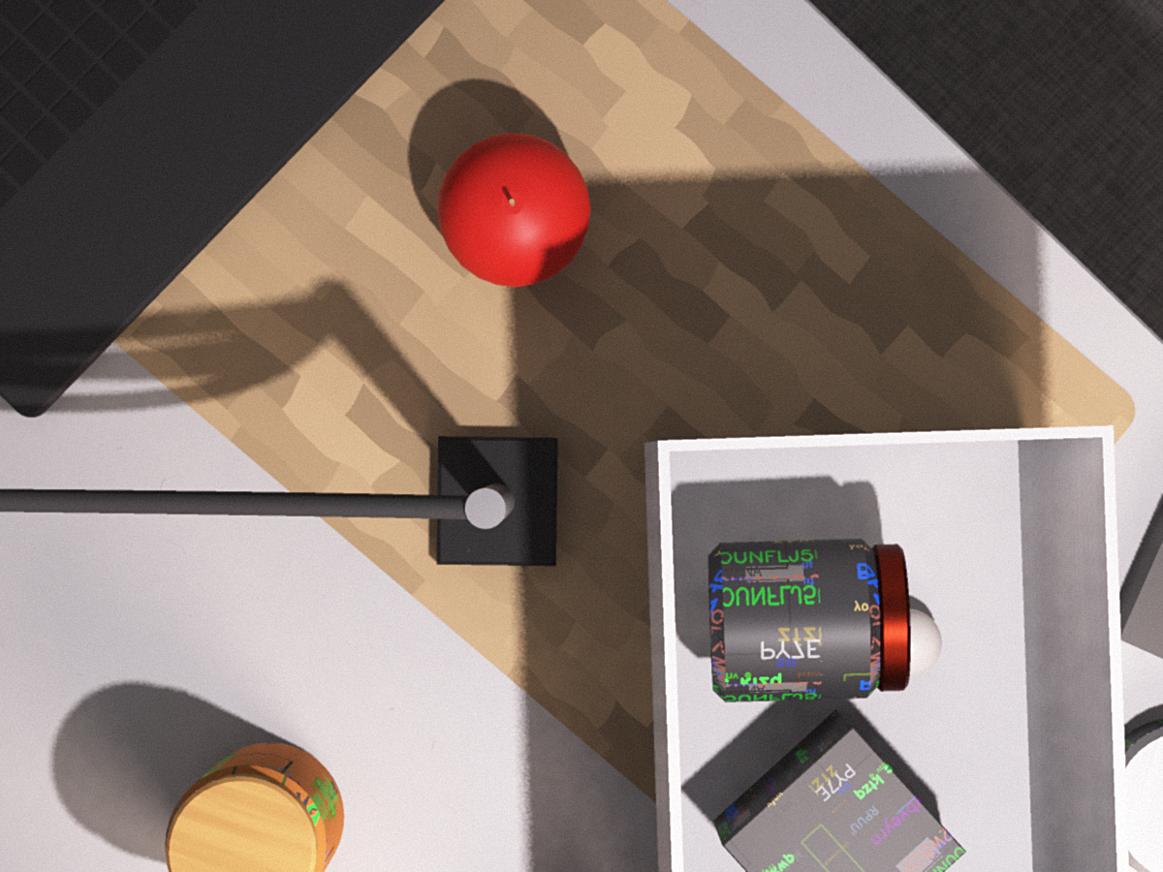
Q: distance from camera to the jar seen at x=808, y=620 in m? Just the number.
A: 1.25
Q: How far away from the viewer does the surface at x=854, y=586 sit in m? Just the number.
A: 1.25
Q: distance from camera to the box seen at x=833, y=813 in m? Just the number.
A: 1.26
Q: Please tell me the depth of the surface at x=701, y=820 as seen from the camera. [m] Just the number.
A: 1.35
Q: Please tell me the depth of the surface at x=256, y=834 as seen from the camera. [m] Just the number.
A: 1.23
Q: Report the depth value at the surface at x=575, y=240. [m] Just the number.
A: 1.30
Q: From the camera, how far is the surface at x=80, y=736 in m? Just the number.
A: 1.35
